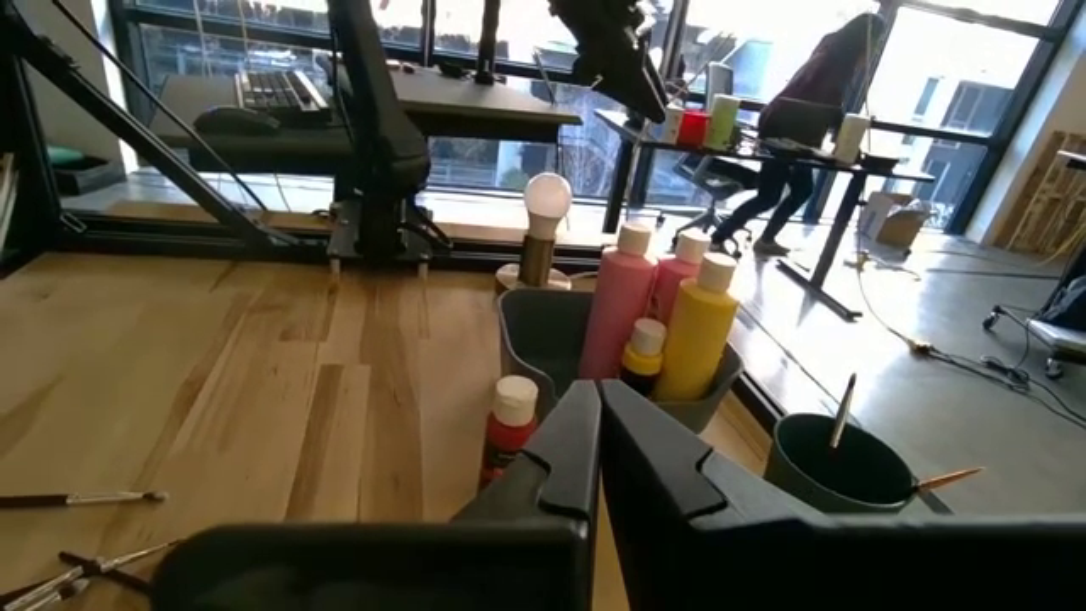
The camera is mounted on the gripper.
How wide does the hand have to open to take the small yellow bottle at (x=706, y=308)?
1.8 inches
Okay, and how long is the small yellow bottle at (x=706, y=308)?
5.0 inches
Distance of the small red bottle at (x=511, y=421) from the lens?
13.9 inches
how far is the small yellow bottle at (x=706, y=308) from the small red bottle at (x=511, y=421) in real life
7.2 inches
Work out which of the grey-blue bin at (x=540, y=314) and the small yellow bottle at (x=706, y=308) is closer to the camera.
the small yellow bottle
